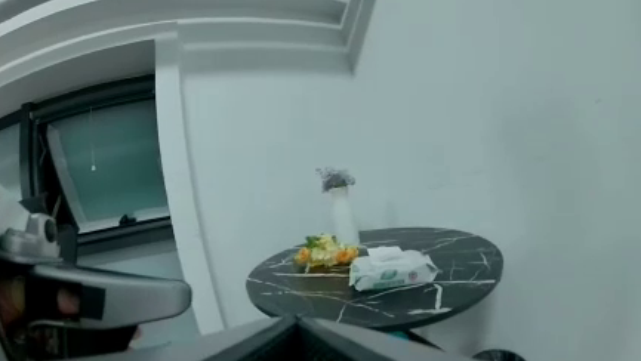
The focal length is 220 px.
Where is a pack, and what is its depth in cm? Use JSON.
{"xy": [391, 270], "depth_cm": 46.0}
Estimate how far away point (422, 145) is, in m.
0.880
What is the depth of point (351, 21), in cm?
105.0
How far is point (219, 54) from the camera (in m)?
0.922
